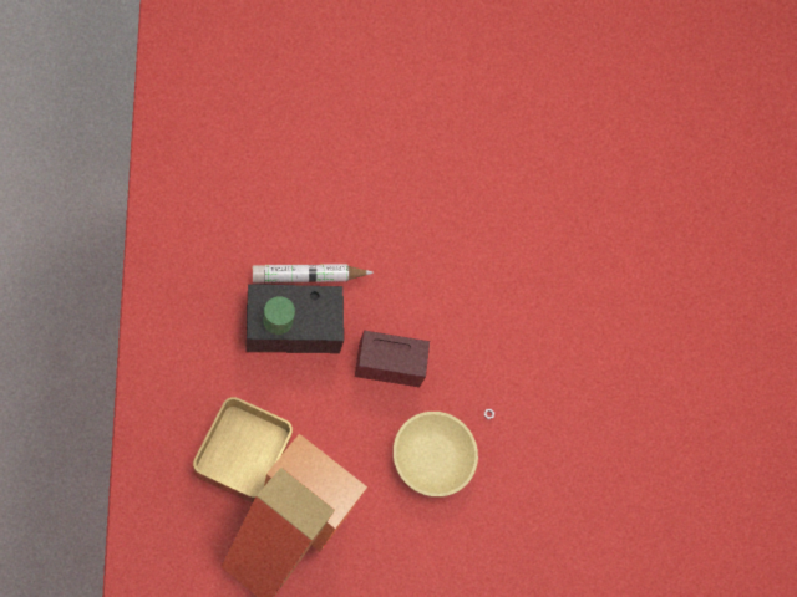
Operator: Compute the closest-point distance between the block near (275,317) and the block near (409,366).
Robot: Approx. 2cm.
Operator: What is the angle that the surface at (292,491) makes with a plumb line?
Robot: Approx. 76°.
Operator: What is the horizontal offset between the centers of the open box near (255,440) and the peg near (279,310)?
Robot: Approx. 13cm.
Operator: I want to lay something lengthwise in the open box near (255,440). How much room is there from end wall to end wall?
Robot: Approx. 8cm.
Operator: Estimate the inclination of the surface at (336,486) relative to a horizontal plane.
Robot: Approx. 0°.
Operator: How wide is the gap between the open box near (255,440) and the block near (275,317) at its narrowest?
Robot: Approx. 6cm.
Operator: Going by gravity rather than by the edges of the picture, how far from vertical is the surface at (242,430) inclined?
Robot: Approx. 90°.
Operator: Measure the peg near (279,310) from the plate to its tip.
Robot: Approx. 3cm.
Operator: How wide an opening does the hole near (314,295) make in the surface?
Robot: Approx. 1cm.
